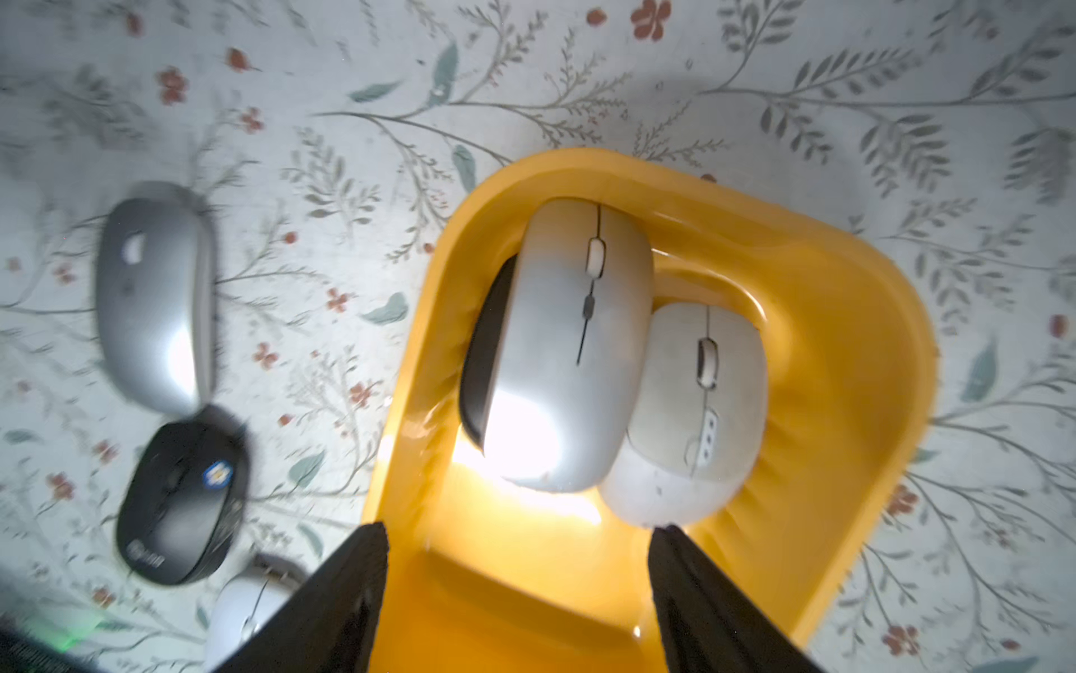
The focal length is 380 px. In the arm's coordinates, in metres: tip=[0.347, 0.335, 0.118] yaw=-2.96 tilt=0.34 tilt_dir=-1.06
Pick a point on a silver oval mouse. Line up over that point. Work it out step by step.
Silver oval mouse: at (565, 349)
Going straight down, the gripper lands at: (540, 449)
Offset right in the image ≈ 0.009 m
Offset up in the image ≈ 0.037 m
Image right, in the arm's axes = (cos(yaw), sin(yaw)) = (cos(-2.96), sin(-2.96)) = (-0.984, -0.181)
Image up, in the arm's axes = (-sin(yaw), cos(yaw)) = (0.181, -0.984)
Move = offset right × image right + offset up × image up = 0.009 × (-0.984, -0.181) + 0.037 × (0.181, -0.984) = (-0.002, -0.038) m
Goal = tip + move = (0.347, 0.335) + (-0.002, -0.038) = (0.345, 0.297) m
Distance to move = √((-0.002)² + (-0.038)²) = 0.038 m
Lined up before moving (within 0.02 m)? 0.038 ≥ 0.02, so no
